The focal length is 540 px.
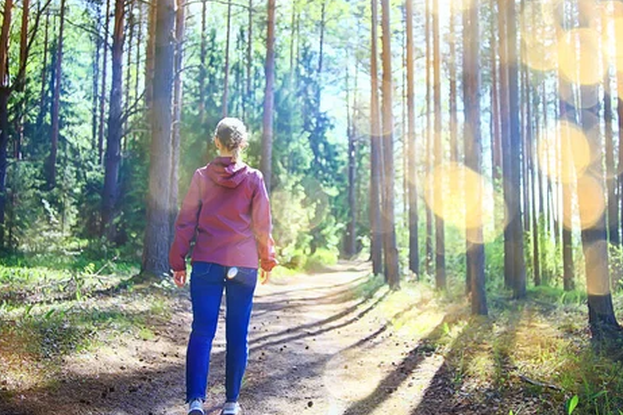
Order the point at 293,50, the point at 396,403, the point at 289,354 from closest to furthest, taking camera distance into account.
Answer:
the point at 396,403, the point at 289,354, the point at 293,50

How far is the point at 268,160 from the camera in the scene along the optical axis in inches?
692

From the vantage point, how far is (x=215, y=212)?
13.3 ft

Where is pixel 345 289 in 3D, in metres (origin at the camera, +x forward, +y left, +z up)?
(16.43, -1.02, -2.49)

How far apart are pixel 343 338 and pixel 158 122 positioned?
531 cm

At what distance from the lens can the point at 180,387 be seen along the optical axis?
5285 mm

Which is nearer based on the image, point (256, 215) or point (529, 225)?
point (256, 215)

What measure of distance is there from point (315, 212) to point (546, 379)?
89.3ft

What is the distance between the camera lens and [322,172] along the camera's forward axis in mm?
38587

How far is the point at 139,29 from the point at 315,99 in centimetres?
1358

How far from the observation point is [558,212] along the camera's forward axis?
24925 mm

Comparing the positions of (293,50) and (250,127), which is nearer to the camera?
(250,127)

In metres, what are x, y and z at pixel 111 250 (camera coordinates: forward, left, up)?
(16.91, 6.30, -1.36)

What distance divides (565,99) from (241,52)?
2923 cm

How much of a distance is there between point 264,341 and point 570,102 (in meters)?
6.64

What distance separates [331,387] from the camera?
5.76 metres

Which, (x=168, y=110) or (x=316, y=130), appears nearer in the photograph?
(x=168, y=110)

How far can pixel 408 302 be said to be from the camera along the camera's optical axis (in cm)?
1306

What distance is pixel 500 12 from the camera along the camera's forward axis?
12.6 m

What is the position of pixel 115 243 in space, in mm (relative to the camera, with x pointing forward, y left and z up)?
(17886, 6525, -1214)

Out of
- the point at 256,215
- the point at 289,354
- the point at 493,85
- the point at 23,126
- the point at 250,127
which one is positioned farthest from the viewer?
the point at 250,127

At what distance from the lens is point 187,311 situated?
8.86m

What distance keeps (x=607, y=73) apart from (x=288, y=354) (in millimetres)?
14024
